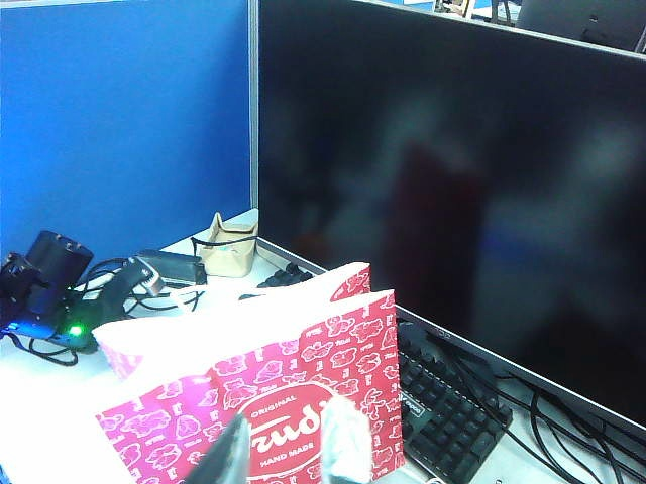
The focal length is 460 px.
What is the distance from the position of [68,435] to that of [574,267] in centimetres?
62.3

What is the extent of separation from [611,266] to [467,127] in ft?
0.613

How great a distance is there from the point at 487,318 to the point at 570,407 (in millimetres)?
229

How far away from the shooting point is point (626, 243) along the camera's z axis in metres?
0.415

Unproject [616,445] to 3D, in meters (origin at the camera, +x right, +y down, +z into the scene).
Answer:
(0.372, 0.265, 0.594)

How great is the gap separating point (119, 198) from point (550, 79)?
0.669 meters

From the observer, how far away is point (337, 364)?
0.420 m

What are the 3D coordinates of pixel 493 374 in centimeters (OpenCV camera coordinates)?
(24.2, 19.8, 68.0)

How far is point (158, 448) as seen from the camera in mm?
370

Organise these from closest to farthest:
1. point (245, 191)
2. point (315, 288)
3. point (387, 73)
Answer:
1. point (315, 288)
2. point (387, 73)
3. point (245, 191)

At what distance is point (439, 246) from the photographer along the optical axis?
20.83 inches

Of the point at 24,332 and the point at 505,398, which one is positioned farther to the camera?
the point at 505,398

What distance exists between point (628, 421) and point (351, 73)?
47.9cm

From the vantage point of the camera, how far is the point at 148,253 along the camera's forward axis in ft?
2.648

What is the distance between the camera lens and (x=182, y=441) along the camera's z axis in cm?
38.3

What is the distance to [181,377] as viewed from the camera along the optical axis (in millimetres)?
353

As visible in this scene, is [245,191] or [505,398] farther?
[245,191]

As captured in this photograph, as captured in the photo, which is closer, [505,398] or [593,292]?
[593,292]

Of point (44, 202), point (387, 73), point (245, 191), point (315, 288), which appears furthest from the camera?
point (245, 191)

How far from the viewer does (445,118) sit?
458mm

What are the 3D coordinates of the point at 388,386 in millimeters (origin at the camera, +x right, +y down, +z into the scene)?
(60, 148, 464)

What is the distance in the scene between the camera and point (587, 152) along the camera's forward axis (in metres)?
0.400

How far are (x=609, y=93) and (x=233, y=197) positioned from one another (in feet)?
2.468
